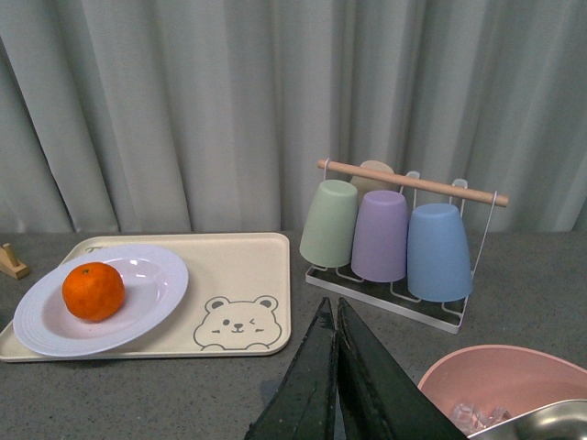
Q1. Which lies at the greater depth: the point at [320, 200] or the point at [260, 382]?
A1. point at [320, 200]

Q2. depth from camera for the point at [242, 111]
Use m. Digits only.
A2. 0.586

Q3. I need to know which is nearer the camera, the point at [399, 415] or the point at [379, 86].
A3. point at [399, 415]

Q4. Find out if the point at [251, 232] is farther than 0.48 meters from the camera
Answer yes or no.
A4. Yes

